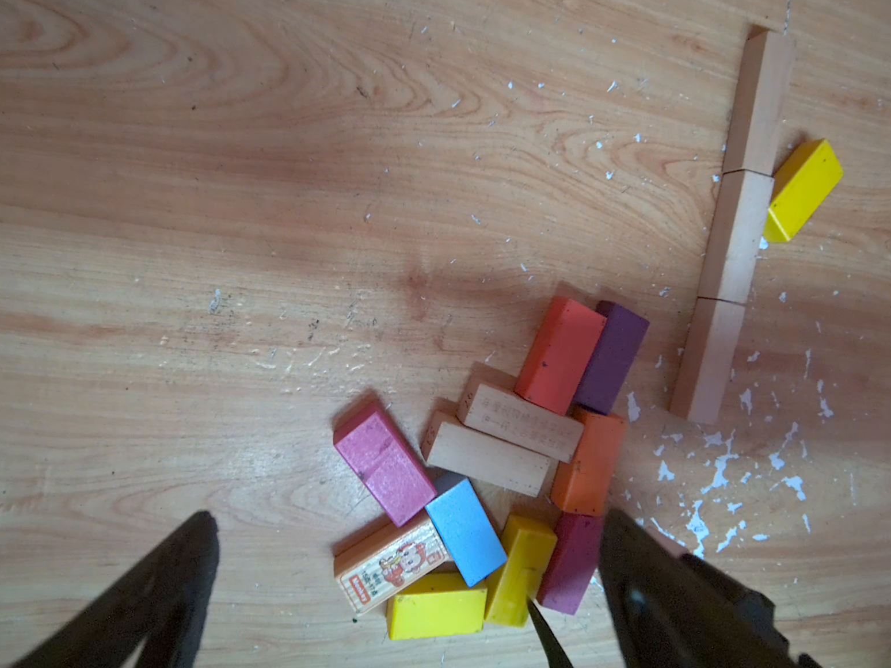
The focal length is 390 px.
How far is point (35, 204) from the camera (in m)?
0.173
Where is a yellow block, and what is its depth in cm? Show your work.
Location: (803, 190)
Endpoints: (774, 174), (817, 207)
Apparent size = √((817 - 774)² + (207 - 174)²) = 54 px
Real size ≈ 3.5 cm
Distance = focal length × real size / apparent size = 390 × 3.5 / 54 = 25.3 cm
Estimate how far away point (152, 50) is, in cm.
17.5
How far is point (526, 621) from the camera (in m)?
0.244
